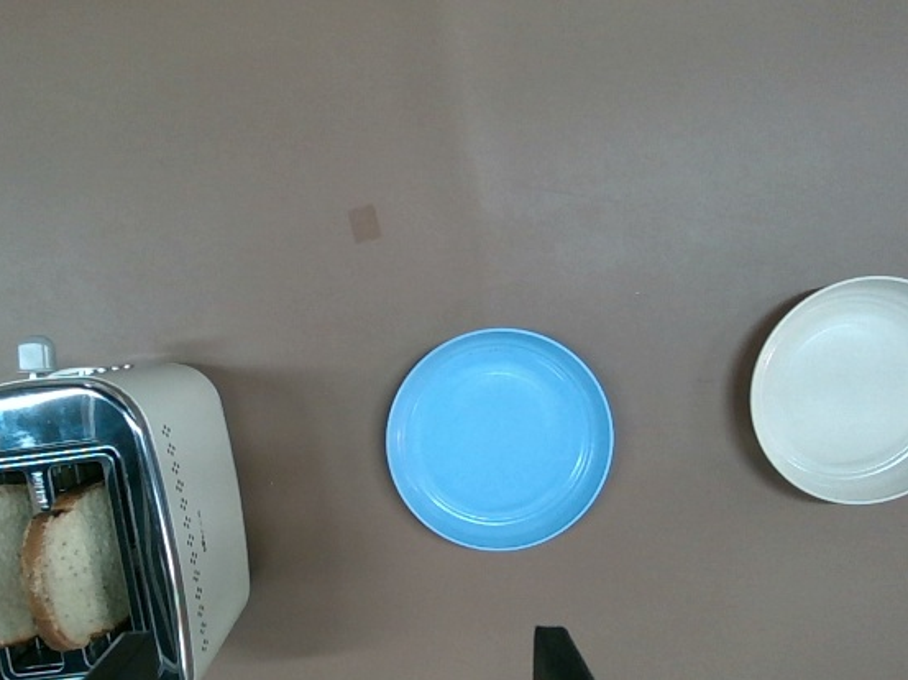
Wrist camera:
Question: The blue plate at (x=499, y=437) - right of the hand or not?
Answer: Yes

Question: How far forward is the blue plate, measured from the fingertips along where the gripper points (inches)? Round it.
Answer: 16 inches

